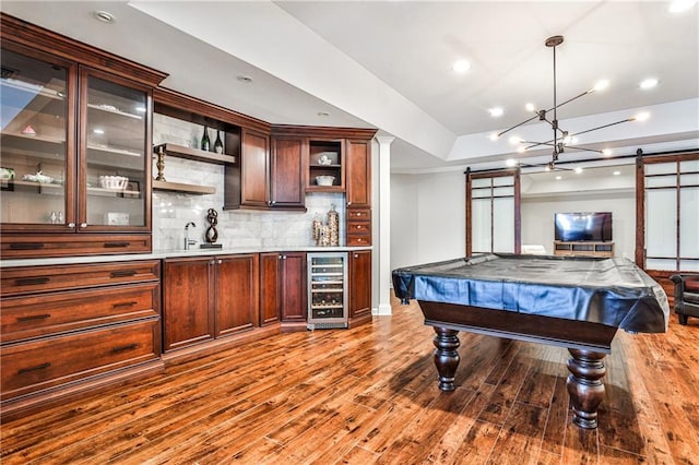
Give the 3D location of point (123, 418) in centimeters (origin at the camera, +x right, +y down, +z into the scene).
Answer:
(-136, 112, 209)

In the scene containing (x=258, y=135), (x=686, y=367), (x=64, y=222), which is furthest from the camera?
(x=258, y=135)

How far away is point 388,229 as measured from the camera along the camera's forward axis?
15.8 feet

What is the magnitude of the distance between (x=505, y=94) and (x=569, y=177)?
601cm

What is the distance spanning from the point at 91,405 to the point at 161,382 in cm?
44

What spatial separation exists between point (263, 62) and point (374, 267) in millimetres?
2922

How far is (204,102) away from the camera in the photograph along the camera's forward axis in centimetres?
350

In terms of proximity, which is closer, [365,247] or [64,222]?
[64,222]

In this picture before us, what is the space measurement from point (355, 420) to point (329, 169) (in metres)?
3.28

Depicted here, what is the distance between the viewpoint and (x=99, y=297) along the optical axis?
2465 mm

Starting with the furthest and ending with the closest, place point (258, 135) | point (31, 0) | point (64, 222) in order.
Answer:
point (258, 135) > point (64, 222) > point (31, 0)

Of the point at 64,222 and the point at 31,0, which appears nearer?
the point at 31,0

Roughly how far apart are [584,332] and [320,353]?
7.06ft

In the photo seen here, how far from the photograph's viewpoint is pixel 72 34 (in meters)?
2.32

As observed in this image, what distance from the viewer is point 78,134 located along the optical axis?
2480mm

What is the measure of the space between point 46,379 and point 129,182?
148 cm

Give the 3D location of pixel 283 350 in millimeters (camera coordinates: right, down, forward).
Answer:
(-634, 1137, 3326)

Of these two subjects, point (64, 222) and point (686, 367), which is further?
point (686, 367)

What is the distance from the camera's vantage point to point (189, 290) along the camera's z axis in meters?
3.10

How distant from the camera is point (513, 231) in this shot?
650 cm

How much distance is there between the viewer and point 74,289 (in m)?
2.35

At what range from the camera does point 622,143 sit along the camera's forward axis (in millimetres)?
5090

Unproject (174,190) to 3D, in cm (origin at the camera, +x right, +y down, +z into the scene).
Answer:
(-173, -42, 343)
